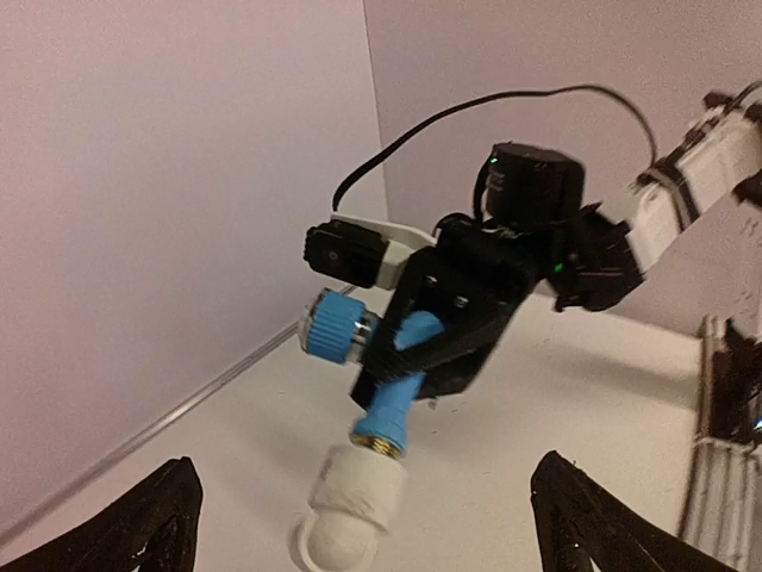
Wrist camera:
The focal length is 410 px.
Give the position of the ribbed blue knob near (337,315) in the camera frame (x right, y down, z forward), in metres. [-0.016, 0.018, 0.200]
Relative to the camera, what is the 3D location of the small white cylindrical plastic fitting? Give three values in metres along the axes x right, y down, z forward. [-0.006, 0.080, 0.136]
